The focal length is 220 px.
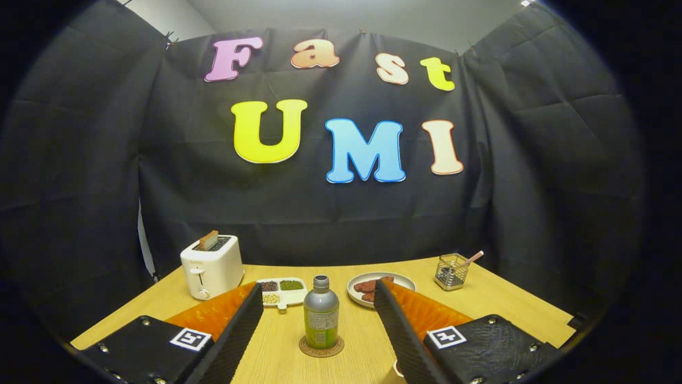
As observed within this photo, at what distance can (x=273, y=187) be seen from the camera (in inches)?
31.90

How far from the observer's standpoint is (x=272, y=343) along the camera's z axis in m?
0.331

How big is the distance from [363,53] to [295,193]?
2.725ft

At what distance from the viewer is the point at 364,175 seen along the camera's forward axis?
2.908 ft

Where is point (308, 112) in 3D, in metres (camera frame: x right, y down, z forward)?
(-0.125, -0.367, 0.840)

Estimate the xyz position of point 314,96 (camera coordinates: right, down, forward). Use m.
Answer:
(-0.102, -0.453, 0.846)

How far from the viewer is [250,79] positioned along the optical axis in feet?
2.582

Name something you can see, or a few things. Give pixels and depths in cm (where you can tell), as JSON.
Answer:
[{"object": "plate", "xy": [403, 282]}, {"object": "white toaster", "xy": [211, 267], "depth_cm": 44.1}, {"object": "small grey bottle", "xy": [321, 315], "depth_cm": 29.8}, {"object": "pale paper cup", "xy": [394, 380]}, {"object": "round cork coaster", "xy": [321, 354], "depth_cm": 30.7}, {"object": "wire holder", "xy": [452, 271]}]

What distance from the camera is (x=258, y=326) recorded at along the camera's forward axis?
0.384 m

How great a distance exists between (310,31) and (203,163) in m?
0.907

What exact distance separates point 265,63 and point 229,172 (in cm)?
58.1

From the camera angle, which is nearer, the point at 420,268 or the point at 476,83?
the point at 420,268

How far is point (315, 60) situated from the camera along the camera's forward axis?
849 mm

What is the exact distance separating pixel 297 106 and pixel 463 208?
907 mm

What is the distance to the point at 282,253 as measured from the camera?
815 millimetres

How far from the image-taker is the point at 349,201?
2.860ft

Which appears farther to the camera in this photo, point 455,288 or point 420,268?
point 420,268

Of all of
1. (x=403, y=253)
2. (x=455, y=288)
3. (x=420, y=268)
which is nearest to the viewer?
(x=455, y=288)
